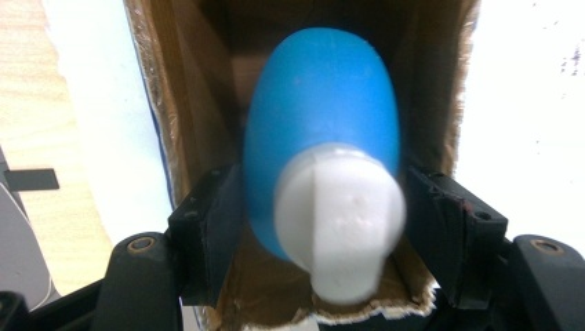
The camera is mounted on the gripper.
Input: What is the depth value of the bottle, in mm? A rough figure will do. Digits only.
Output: 57
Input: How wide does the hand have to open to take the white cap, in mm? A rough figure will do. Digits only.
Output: 25
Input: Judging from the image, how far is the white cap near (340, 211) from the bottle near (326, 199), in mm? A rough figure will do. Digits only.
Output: 3
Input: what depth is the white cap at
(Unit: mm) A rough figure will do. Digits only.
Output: 57
